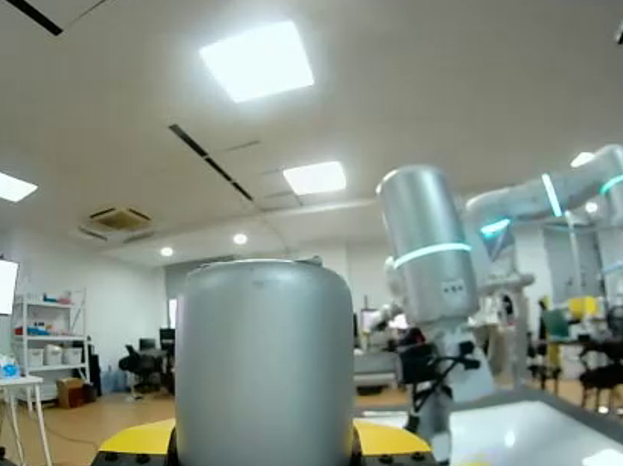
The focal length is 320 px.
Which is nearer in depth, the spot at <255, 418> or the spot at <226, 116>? the spot at <255, 418>
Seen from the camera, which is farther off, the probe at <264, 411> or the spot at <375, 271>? the spot at <375, 271>
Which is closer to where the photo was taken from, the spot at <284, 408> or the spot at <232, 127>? the spot at <284, 408>
